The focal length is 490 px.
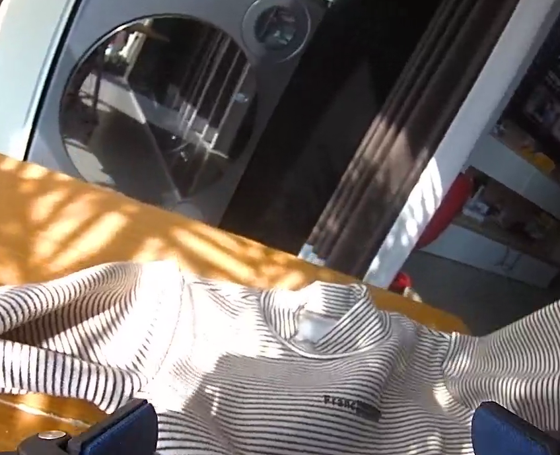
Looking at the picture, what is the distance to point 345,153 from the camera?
1.579 m

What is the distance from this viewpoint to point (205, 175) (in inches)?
55.37

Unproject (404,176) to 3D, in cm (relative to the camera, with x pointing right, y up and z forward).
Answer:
(36.1, 15.3, 141.8)

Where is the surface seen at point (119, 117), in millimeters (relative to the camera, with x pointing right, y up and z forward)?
(-411, 288, 1213)

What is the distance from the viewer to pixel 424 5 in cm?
138.7

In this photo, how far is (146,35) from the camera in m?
1.115

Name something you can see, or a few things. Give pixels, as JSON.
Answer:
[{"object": "striped sweater", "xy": [298, 397]}]

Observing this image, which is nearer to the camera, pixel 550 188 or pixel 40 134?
pixel 40 134

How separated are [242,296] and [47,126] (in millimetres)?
1051

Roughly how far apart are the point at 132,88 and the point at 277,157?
491mm

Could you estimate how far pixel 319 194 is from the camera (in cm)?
163.4

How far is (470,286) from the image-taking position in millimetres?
2682

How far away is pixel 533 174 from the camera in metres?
2.819

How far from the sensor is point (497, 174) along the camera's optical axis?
2.698 metres

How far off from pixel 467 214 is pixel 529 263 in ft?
2.830

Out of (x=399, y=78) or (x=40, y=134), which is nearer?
(x=40, y=134)

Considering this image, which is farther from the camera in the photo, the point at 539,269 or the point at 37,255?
the point at 539,269

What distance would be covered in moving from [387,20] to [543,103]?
165.9 cm
